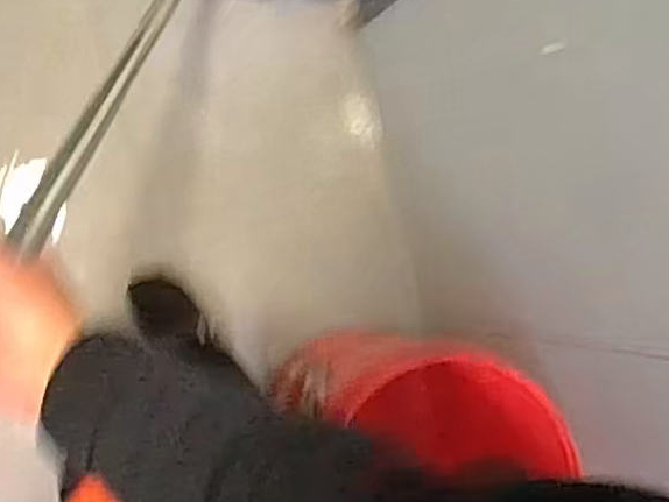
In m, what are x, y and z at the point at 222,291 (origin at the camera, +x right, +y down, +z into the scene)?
(-0.182, 0.064, 1.209)

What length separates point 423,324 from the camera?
4.436ft

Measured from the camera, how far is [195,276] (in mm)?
1195

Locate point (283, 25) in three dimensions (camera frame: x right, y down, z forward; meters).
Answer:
(-0.081, -0.349, 1.171)

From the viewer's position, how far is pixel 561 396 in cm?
94.0

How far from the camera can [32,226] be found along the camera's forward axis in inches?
18.88

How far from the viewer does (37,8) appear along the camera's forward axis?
3.576 ft

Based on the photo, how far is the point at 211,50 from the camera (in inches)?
45.43

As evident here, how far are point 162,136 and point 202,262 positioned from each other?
8.18 inches

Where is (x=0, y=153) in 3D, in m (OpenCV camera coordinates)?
(-0.507, -0.149, 1.095)

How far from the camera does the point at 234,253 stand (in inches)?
47.14

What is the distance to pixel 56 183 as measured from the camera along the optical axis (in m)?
0.51

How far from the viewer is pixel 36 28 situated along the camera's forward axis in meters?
1.09
